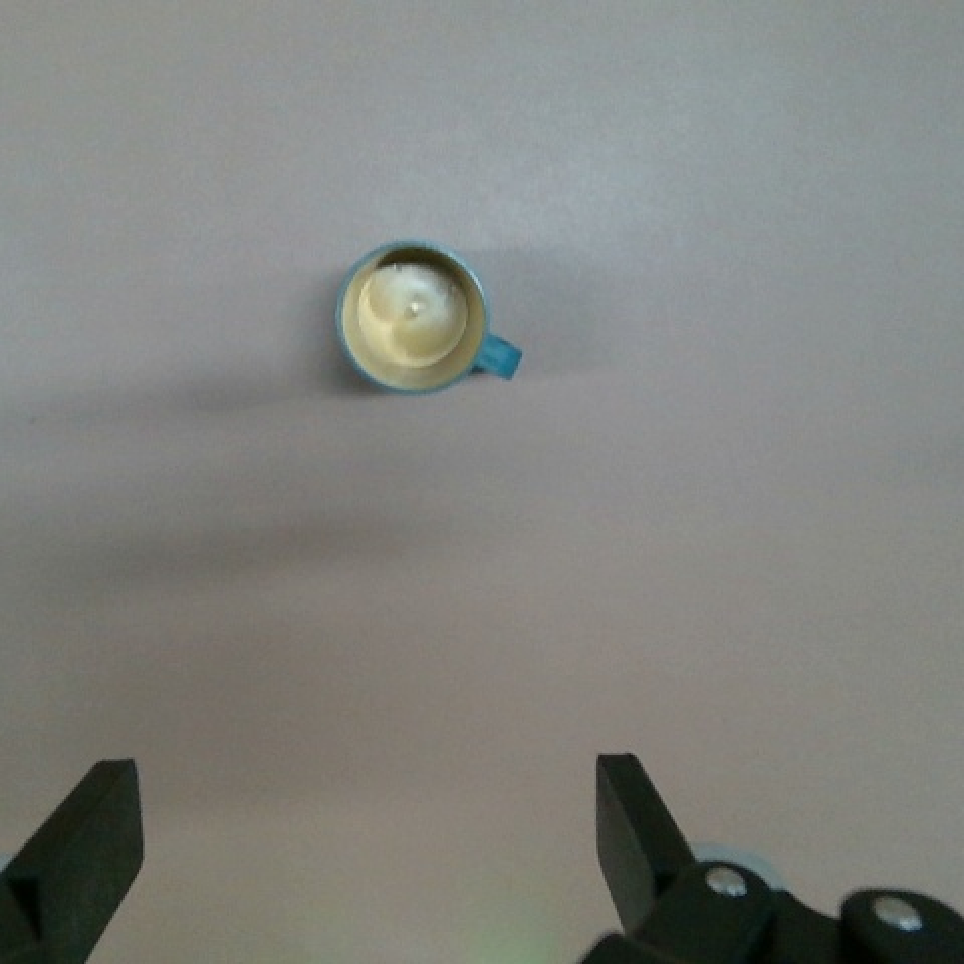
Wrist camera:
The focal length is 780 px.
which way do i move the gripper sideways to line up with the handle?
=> right
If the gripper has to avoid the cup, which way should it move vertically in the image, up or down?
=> down
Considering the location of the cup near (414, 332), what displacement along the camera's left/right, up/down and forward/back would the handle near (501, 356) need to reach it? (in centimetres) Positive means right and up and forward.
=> (-5.3, 2.1, 3.1)
